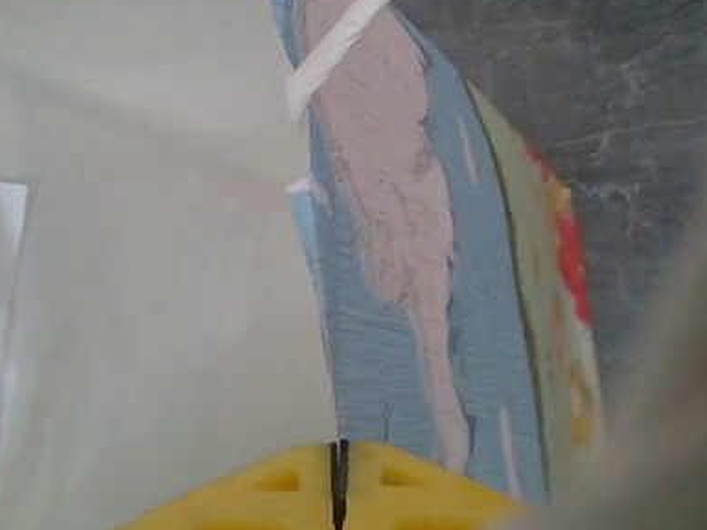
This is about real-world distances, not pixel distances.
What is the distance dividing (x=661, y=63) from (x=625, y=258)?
0.12m

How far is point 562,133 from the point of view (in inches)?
15.60

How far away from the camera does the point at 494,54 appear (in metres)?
0.42

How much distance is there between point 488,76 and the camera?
414 millimetres

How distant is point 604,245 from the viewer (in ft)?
1.24

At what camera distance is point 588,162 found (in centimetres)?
38.9

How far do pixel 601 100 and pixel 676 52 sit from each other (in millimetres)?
50

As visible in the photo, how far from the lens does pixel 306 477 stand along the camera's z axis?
0.08 meters

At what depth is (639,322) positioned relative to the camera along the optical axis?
0.36 meters

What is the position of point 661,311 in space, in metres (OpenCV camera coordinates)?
(0.154, 0.023, 0.364)

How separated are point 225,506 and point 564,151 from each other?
0.35m

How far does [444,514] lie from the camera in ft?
0.24

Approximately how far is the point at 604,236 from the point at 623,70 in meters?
0.10

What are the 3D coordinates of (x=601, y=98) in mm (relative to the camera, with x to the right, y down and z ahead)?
(138, -93, 396)

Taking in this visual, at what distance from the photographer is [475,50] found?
41.9 centimetres

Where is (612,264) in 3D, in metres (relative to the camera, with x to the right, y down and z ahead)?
(0.134, -0.001, 0.374)

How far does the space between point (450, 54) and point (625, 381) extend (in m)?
0.21
